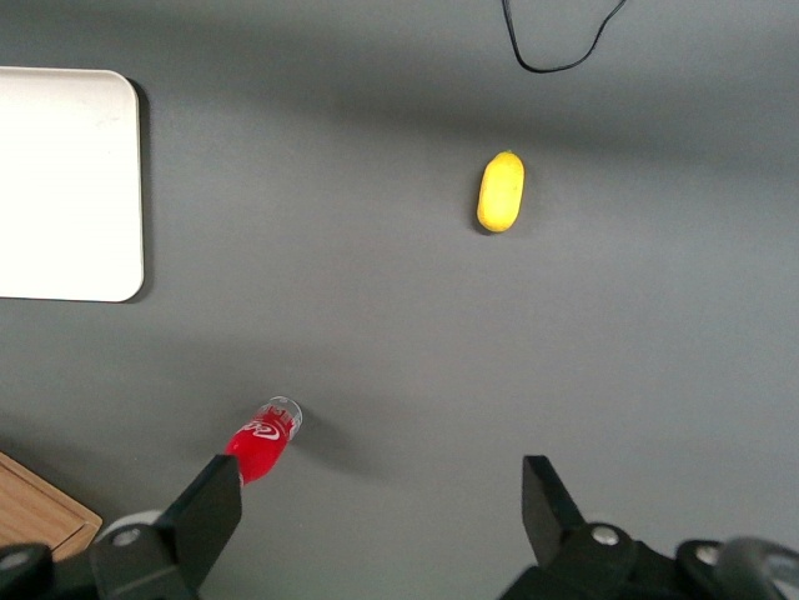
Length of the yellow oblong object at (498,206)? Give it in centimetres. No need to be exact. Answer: 8
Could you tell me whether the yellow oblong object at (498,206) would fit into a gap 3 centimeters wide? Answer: No.
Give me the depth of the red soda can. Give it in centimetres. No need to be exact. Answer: 53
